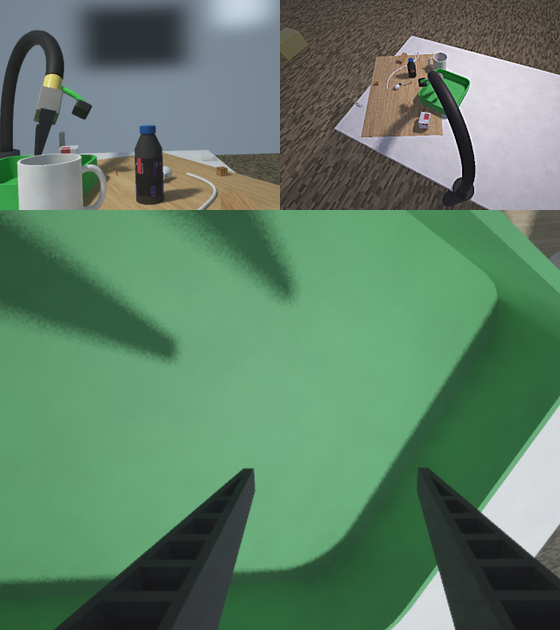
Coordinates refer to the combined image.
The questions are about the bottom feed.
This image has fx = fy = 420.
the bin at (x=256, y=353) depth value: 0.181 m.
Wrist image vertical direction from the gripper's centerline for the bin at (x=256, y=353): Up.
end effector lateral offset to the bin at (x=256, y=353): 0.034 m to the left.
